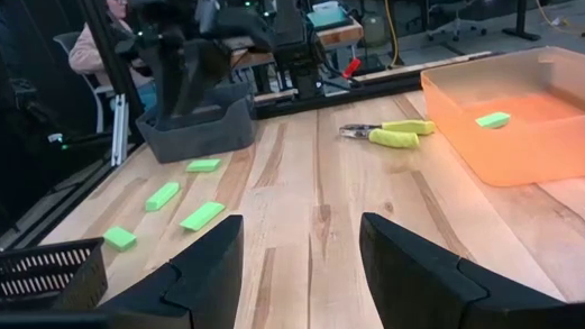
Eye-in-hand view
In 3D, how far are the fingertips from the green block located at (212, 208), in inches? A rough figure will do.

14 in.

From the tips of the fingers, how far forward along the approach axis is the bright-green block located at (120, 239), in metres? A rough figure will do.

0.28 m.

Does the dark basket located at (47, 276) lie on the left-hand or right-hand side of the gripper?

Left.

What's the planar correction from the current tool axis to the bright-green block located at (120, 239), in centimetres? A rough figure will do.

Left by 19 cm, down by 17 cm.

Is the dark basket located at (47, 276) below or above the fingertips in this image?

Below.

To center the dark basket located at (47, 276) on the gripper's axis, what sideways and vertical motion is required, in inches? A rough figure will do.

Left by 9 in, down by 7 in.

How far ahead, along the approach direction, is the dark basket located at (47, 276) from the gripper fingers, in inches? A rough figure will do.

8 in.

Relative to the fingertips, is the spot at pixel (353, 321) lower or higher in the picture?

Lower.

